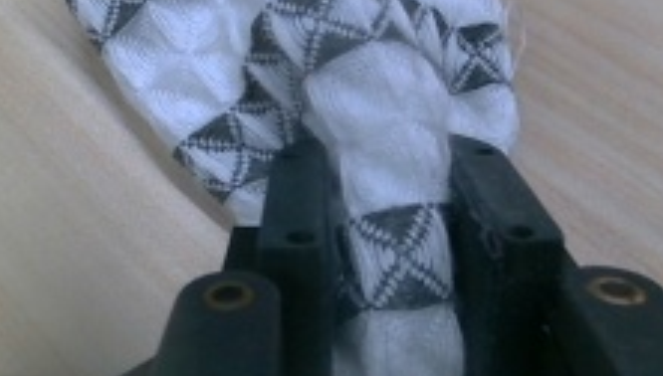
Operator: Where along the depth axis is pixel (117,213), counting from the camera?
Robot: 11.8 cm
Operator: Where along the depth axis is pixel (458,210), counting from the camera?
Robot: 8.5 cm
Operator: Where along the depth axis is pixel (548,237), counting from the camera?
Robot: 7.2 cm
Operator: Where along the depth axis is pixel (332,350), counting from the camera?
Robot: 8.2 cm
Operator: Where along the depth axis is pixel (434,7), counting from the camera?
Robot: 10.1 cm
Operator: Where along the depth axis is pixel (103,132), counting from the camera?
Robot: 12.4 cm
